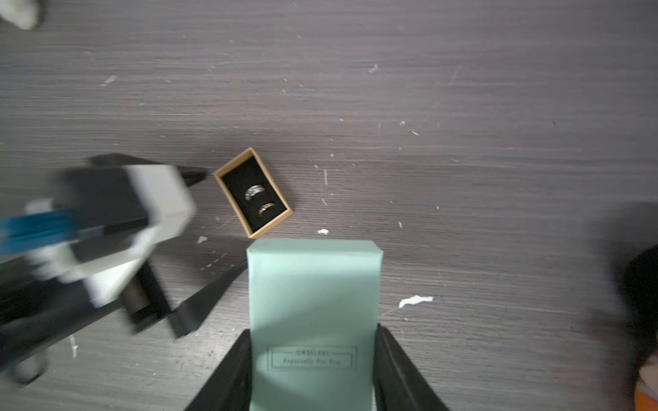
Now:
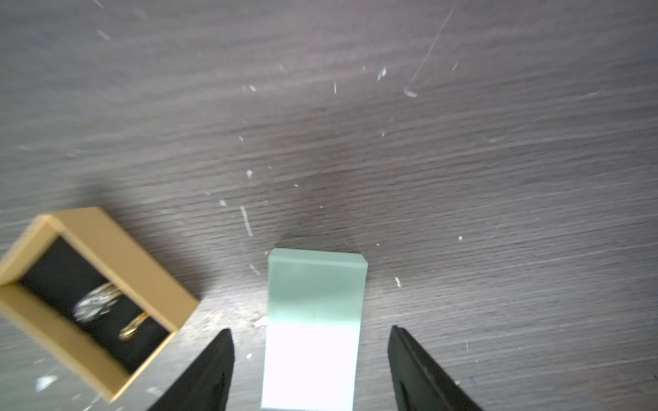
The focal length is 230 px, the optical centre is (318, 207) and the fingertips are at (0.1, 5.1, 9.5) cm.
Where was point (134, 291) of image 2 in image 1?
[276, 188]
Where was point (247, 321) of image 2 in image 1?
[313, 228]
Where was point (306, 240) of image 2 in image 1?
[354, 192]
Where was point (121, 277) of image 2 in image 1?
[272, 181]
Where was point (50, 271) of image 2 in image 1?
[235, 176]
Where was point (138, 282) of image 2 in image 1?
[276, 186]
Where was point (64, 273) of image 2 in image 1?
[242, 176]
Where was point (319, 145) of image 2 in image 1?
[368, 148]
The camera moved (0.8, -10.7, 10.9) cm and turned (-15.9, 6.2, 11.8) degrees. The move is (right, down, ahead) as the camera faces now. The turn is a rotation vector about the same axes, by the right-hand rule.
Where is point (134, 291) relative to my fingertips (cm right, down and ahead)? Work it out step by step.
Match in image 1: (276, 188)
Lens distortion: small
Without the rotation = (276, 188) rotated by (15.9, -6.2, -11.8) degrees = (236, 132)
Disparity in y = 132 - 291 = -159 px
Pixels from centre = 132 - 207 = -75 px
Depth = (focal length * move down - pixels from centre * move ahead) / disparity = (230 * (-10.7) - (-75) * 10.9) / (-159) = (-2461 - (-817.5)) / (-159) = -1643.5 / (-159) = 10.3 cm
Right of the camera ≈ -8.2 cm
Down from the camera ≈ 3.5 cm
From the fingertips = (right, down, depth) - fingertips = (-8.2, 3.5, 10.3) - (0.1, 5.1, 9.5) = (-8.3, -1.6, 0.8) cm
Between the fingers? no
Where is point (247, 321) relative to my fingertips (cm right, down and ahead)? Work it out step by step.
Match in image 1: (313, 228)
Lens distortion: small
Without the rotation = (313, 228) rotated by (15.9, -6.2, -11.8) degrees = (286, 167)
Disparity in y = 167 - 321 = -154 px
Pixels from centre = 167 - 207 = -40 px
Depth = (focal length * move down - pixels from centre * move ahead) / disparity = (230 * (-10.7) - (-40) * 10.9) / (-154) = (-2461 - (-436)) / (-154) = -2025 / (-154) = 13.1 cm
Right of the camera ≈ -4.0 cm
Down from the camera ≈ 6.0 cm
From the fingertips = (right, down, depth) - fingertips = (-4.0, 6.0, 13.1) - (0.1, 5.1, 9.5) = (-4.1, 0.9, 3.6) cm
Between the fingers? no
